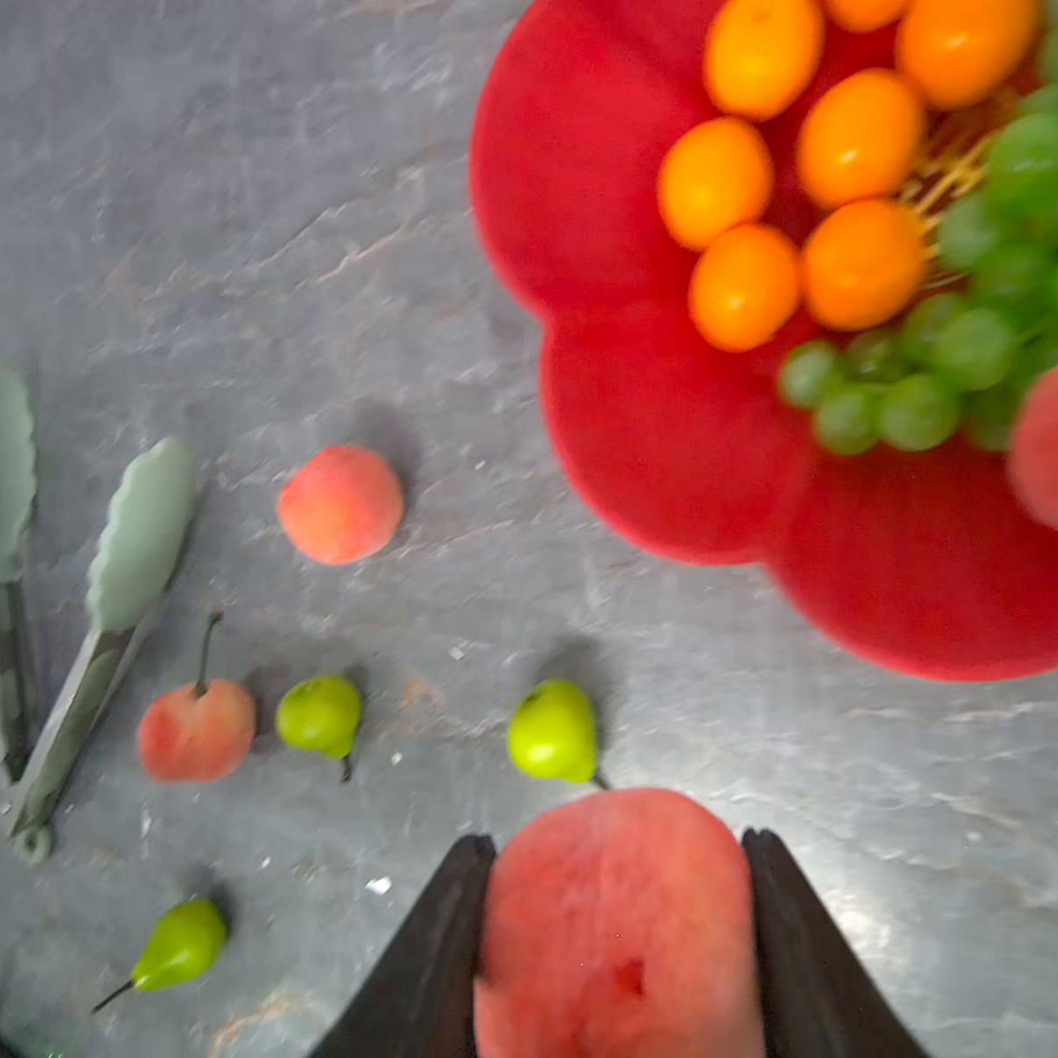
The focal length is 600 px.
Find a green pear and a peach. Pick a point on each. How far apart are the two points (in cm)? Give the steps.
Green pear: pixel (318, 718), depth ≈ 23.5 cm
Peach: pixel (618, 942), depth ≈ 6.9 cm
Difference across the image ≈ 12.0 cm
Depth difference = 23.5 - 6.9 = 16.6 cm
Distance = √(difference across the image² + depth difference²) = √(12.0² + 16.6²) = 20.5 cm
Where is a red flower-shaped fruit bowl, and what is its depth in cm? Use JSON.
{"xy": [900, 545], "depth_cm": 15.9}
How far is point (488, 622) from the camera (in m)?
0.237
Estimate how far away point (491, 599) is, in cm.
23.6
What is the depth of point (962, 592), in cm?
14.8
